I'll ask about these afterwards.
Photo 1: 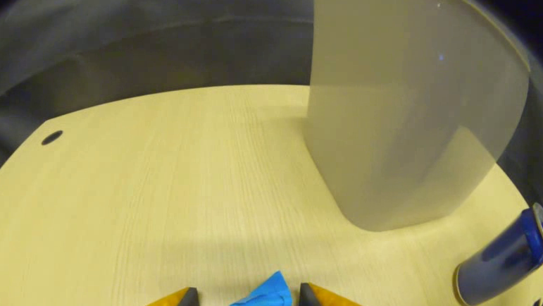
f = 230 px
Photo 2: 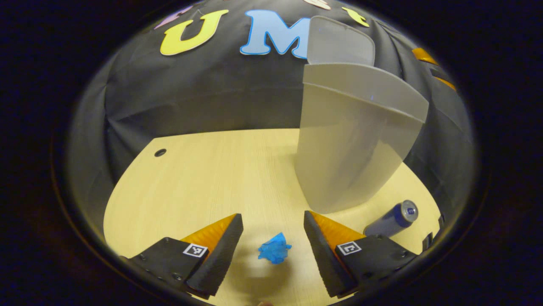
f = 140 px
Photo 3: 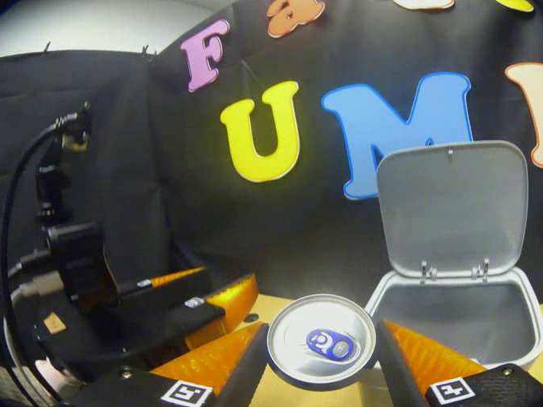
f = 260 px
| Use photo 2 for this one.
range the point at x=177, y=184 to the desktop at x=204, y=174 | 8 cm |
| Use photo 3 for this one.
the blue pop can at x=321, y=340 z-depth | 12 cm |
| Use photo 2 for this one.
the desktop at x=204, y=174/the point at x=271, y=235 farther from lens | The desktop at x=204, y=174 |
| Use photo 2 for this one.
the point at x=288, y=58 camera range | 42 cm |
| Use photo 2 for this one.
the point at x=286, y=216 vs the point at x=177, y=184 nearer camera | The point at x=286, y=216 |
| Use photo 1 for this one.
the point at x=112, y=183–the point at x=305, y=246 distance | 24 cm |
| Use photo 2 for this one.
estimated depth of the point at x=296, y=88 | 51 cm |
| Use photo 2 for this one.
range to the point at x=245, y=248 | 17 cm |
